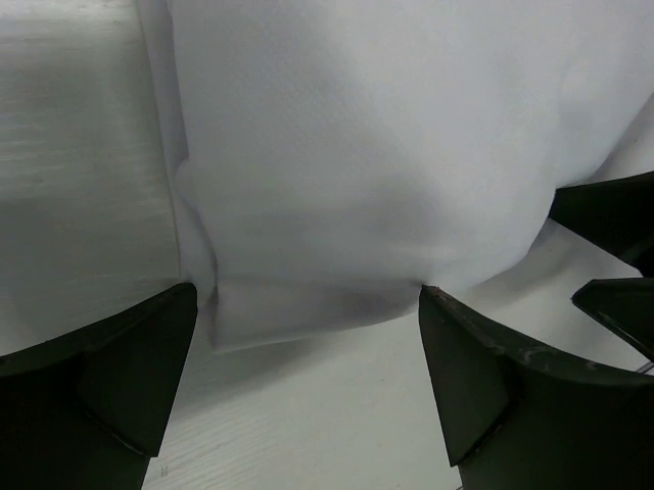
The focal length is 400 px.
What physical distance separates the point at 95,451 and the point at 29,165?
0.262 feet

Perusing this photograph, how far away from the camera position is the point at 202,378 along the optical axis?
17.4cm

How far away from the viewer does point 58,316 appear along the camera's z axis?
134 millimetres

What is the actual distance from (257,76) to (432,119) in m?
0.067

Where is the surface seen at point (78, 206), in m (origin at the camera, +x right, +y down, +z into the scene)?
(-0.074, -0.013, 0.122)

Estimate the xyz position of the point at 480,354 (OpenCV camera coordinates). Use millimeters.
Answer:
(37, 24, 90)

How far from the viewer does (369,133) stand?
137 millimetres

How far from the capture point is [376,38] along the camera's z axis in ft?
0.420

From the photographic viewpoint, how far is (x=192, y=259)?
14.7 cm

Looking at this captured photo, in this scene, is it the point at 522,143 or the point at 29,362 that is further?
the point at 522,143

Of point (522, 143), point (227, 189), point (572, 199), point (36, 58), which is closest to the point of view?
point (36, 58)

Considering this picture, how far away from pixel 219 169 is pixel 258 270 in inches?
1.65

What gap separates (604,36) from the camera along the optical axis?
0.190m

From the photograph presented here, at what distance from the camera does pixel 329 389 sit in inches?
8.66

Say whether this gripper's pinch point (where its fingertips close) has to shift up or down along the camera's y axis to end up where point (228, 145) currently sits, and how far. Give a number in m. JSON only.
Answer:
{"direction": "up", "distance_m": 0.050}

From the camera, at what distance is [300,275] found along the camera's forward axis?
6.24 inches

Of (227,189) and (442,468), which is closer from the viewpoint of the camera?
(227,189)

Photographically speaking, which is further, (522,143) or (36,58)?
(522,143)

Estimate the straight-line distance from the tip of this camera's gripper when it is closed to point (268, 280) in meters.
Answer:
0.017

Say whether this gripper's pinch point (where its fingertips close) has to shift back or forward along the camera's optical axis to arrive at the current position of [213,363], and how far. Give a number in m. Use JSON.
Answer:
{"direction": "forward", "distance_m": 0.024}

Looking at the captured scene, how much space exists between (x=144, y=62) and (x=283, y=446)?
0.198m

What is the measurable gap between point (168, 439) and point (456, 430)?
5.24 inches

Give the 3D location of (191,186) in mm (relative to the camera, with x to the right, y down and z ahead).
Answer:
(-43, -21, 134)

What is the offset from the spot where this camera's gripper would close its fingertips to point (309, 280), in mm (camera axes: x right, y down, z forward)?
(1, -4, 11)

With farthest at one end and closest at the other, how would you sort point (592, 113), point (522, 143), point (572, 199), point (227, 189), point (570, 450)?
point (572, 199), point (592, 113), point (522, 143), point (227, 189), point (570, 450)

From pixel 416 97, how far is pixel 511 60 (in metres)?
0.057

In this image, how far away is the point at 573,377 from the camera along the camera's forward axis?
0.210ft
